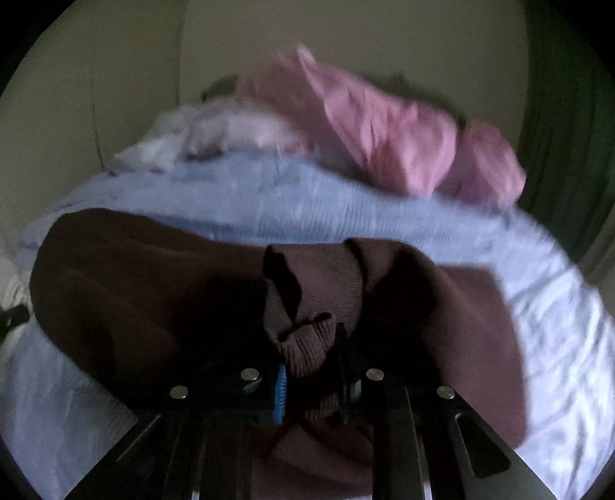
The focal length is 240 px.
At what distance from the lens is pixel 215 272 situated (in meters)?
0.203

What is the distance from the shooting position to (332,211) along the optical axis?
1.069 feet

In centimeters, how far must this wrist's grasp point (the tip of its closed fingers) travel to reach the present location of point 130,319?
14.2

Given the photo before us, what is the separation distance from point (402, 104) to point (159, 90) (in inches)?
74.47

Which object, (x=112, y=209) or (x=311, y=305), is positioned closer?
(x=311, y=305)

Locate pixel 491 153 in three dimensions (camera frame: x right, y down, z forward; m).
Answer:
(0.474, -0.286, 0.432)

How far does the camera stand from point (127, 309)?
0.486ft

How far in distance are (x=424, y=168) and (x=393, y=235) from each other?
8.61 inches

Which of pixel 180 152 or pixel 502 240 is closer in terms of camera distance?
pixel 502 240

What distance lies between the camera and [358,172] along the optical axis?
0.482 meters

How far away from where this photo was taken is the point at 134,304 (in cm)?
15.6

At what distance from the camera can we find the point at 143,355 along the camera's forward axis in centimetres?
12.5

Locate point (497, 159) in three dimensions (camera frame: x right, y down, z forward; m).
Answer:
(0.493, -0.271, 0.429)

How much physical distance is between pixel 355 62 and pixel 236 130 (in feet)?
4.708

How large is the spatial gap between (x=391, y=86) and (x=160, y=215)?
5.434 feet

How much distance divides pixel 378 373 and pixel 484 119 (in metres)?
2.117

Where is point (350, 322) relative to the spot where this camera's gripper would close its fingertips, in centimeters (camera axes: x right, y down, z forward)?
(2.2, -0.3, 0.1)

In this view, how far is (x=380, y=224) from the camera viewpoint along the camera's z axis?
0.326m

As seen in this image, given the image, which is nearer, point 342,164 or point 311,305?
point 311,305

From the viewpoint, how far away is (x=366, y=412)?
2.51 inches

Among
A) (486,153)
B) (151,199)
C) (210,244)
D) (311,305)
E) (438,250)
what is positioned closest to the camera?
(311,305)

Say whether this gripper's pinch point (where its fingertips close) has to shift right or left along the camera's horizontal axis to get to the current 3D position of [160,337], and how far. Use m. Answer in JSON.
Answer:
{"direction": "left", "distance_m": 0.110}

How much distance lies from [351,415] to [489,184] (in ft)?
2.167

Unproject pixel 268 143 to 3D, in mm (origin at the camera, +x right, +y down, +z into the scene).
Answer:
(-91, -264, 471)

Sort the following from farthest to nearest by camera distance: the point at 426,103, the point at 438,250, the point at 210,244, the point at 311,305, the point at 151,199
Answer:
the point at 426,103
the point at 151,199
the point at 438,250
the point at 210,244
the point at 311,305

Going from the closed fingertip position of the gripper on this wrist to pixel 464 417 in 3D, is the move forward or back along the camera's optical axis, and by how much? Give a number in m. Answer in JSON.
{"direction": "back", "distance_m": 0.079}

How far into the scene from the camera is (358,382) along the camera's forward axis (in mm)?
71
